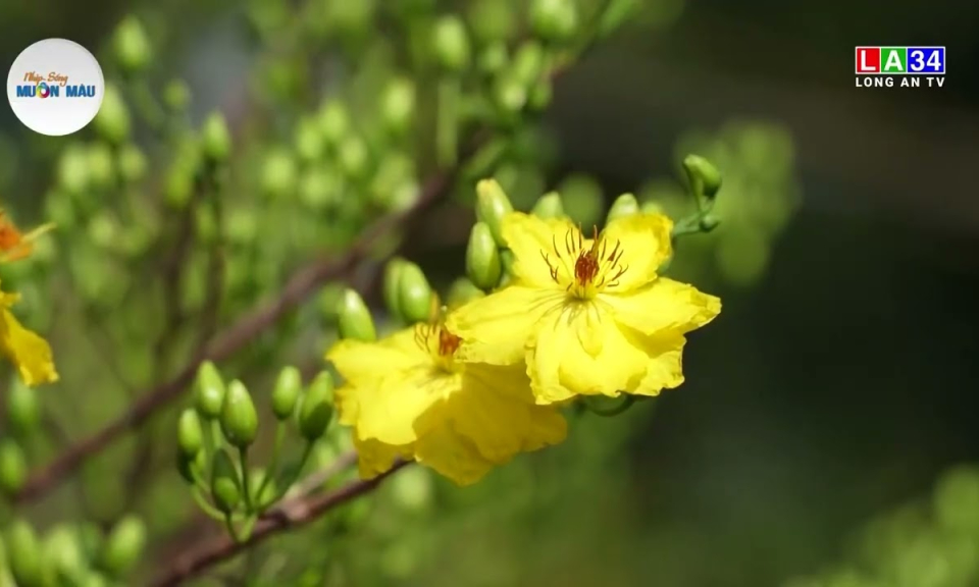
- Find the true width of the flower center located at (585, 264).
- 0.6 inches.
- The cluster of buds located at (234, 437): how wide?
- 1.2 inches.
